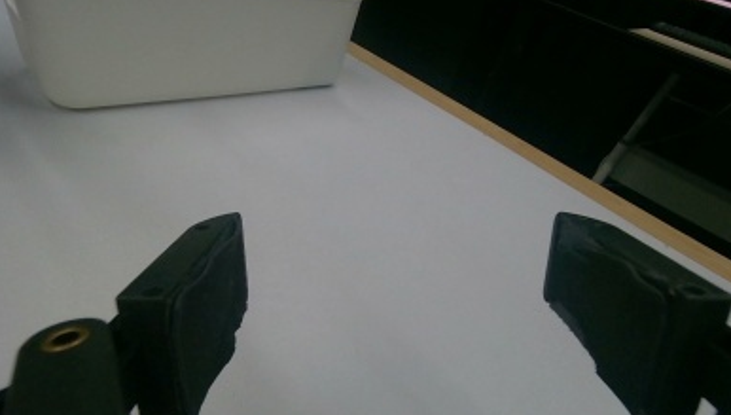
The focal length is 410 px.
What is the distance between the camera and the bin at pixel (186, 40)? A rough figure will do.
around 31 centimeters

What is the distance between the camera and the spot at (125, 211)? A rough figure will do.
around 23 centimeters

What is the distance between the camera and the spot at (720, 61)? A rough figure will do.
around 102 centimeters

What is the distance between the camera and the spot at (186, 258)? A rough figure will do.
around 7 centimeters

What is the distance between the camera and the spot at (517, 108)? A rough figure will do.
around 170 centimeters

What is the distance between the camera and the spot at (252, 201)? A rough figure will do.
around 27 centimeters

